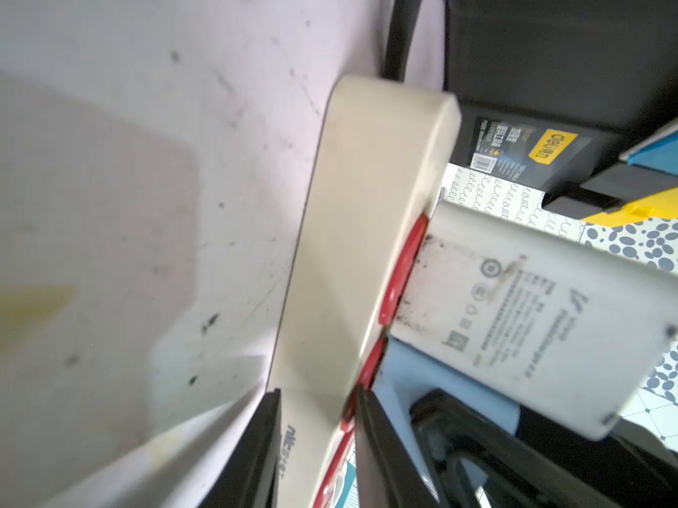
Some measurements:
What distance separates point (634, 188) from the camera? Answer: Its depth is about 184 mm.
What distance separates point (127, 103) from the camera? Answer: Its depth is about 32 mm.
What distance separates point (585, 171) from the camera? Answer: Its depth is about 209 mm.
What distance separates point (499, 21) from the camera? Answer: Its depth is about 124 mm.
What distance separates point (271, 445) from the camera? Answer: Its depth is about 75 mm.
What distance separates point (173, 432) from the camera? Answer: Its depth is about 64 mm.
